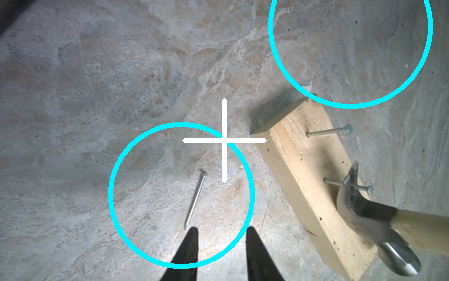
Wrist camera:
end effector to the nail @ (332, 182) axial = 73 millimeters
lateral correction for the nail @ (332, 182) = right 122 millimeters
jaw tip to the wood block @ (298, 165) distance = 114 millimeters
